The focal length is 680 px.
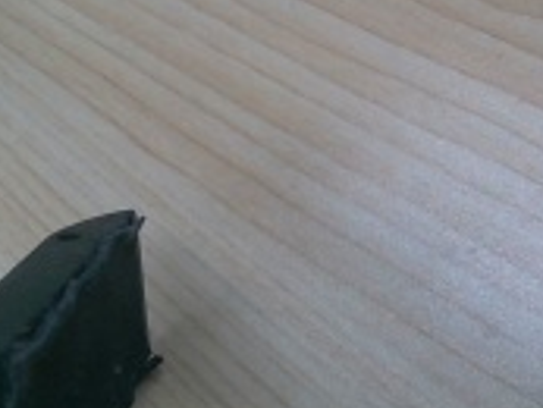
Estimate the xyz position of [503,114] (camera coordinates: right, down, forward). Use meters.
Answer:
(0.043, -0.016, 0.121)

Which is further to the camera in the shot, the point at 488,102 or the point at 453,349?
the point at 488,102

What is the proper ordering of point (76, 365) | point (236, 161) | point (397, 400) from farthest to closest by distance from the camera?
point (236, 161)
point (397, 400)
point (76, 365)

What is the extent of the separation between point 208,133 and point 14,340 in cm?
6.9

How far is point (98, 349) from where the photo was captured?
7.5 cm

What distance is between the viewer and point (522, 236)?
110 mm

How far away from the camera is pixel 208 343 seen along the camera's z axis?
10.6cm

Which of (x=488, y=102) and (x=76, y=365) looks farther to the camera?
(x=488, y=102)

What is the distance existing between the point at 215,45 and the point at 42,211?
45 millimetres

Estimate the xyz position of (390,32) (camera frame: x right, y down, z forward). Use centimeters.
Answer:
(2.4, -3.4, 13.3)

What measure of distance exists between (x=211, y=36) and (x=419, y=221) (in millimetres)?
56

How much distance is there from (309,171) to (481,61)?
0.134 feet

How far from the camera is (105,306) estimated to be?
3.05 inches

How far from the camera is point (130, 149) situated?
0.12 m

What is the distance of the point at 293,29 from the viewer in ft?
0.45

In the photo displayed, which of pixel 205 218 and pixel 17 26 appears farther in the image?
pixel 17 26

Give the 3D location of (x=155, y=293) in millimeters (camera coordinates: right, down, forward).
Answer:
(-18, 14, 111)

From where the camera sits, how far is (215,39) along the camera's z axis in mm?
136

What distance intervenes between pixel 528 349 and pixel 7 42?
11.3cm

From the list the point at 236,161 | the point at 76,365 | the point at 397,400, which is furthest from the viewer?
the point at 236,161

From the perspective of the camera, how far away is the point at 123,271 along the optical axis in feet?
0.27

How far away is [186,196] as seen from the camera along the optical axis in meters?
0.12
